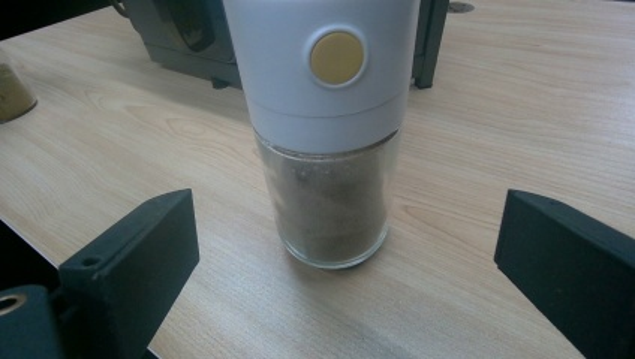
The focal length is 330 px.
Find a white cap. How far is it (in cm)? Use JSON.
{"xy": [325, 50], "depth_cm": 8.1}
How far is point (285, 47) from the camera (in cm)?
8.3
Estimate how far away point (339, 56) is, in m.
0.08
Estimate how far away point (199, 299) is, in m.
0.16
